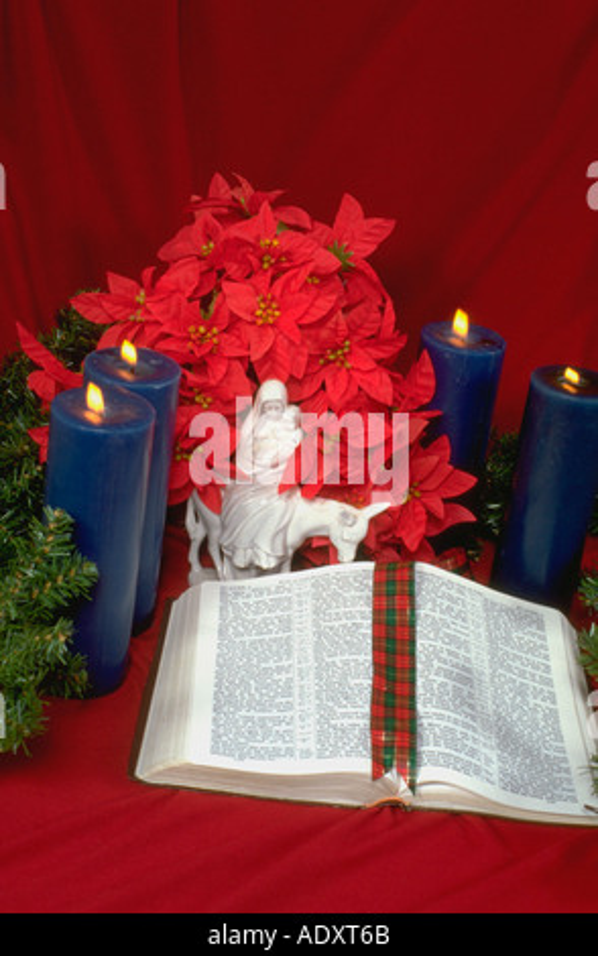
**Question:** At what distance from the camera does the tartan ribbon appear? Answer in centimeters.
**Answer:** Looks like 119 centimeters.

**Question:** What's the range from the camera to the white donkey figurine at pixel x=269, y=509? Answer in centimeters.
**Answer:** Around 128 centimeters.

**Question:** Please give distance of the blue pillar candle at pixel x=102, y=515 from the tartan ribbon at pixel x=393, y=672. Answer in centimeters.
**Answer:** Just about 24 centimeters.

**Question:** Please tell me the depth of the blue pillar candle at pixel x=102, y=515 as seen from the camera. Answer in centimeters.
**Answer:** The blue pillar candle at pixel x=102, y=515 sits about 116 centimeters away.

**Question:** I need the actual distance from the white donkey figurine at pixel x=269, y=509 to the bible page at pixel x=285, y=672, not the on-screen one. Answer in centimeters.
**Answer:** Estimated: 14 centimeters.

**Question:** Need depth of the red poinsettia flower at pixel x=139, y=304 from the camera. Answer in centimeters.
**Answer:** Its depth is about 131 centimeters.

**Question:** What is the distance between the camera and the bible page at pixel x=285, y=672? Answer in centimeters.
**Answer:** I'd estimate 121 centimeters.

